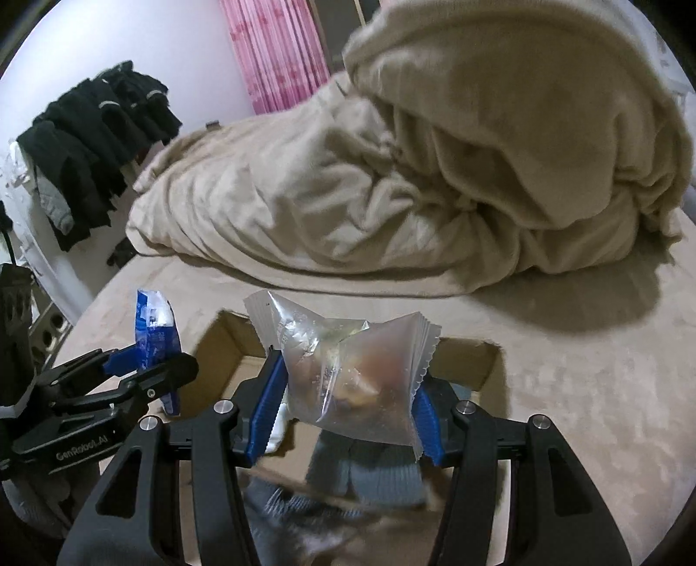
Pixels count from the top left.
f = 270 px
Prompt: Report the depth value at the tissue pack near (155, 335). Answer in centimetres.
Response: Maybe 13.6 cm.

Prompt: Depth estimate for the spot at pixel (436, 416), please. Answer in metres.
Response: It's about 0.074 m away.

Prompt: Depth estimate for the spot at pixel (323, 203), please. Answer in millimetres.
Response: 275 mm or so.

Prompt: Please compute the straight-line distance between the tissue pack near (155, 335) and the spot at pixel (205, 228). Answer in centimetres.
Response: It comes to 32.0 cm.

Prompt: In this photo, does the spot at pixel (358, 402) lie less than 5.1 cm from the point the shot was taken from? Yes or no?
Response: no

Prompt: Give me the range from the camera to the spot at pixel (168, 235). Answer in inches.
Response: About 18.7 in from the camera.

